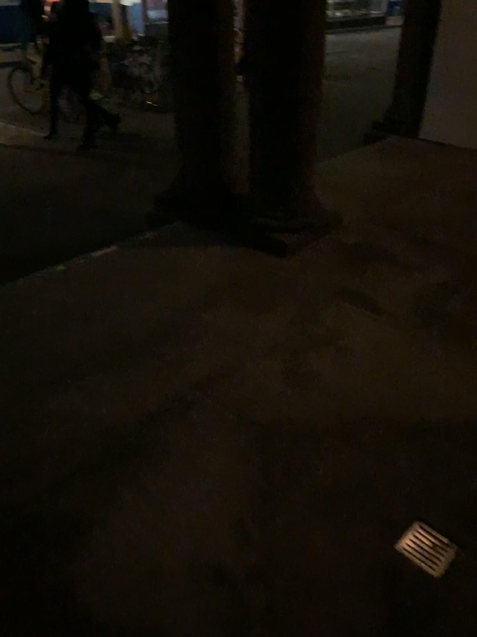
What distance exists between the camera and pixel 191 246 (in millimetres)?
3340

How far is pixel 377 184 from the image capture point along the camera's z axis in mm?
4242

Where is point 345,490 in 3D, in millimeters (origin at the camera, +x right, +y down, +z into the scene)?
(351, 580, 1709)

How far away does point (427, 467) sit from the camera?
1.79 meters

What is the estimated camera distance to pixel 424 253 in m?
3.19

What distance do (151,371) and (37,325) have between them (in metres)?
0.71

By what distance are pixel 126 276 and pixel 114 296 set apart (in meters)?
0.23

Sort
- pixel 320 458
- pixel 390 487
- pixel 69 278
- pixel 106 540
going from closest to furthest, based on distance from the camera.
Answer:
pixel 106 540, pixel 390 487, pixel 320 458, pixel 69 278

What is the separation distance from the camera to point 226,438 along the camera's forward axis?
1.92 m

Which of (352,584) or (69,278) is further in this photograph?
(69,278)

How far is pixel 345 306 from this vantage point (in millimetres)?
2666

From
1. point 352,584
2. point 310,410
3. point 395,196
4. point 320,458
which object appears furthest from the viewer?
point 395,196

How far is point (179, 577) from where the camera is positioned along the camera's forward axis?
1461 millimetres

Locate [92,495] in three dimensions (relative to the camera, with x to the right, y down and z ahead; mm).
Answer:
(-471, 593, 1700)

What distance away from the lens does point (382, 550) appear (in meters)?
1.53

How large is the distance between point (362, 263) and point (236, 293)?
0.81 meters

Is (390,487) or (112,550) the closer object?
(112,550)

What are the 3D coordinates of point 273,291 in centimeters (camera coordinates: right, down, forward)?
(19, -11, 281)

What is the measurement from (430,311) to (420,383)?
594mm

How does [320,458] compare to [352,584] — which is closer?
[352,584]

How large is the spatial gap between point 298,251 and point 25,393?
1777 mm

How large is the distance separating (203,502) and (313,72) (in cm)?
227

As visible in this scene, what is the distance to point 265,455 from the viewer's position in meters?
1.84
